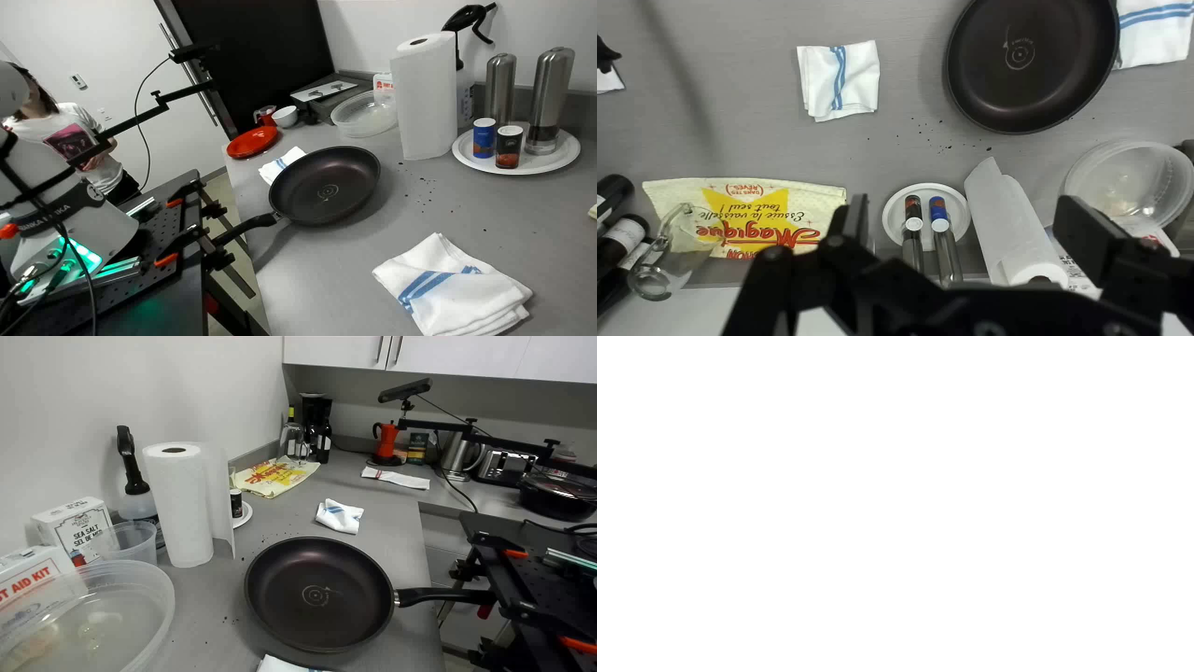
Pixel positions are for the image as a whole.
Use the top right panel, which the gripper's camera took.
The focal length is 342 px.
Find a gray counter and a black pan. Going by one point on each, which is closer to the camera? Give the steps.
Gray counter: pixel (760, 140), depth ≈ 79.7 cm
Black pan: pixel (1032, 60), depth ≈ 67.9 cm
Depths: 67.9 < 79.7
Closer: black pan
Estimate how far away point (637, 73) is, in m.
0.727
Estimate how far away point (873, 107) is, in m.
0.732
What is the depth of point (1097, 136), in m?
0.757
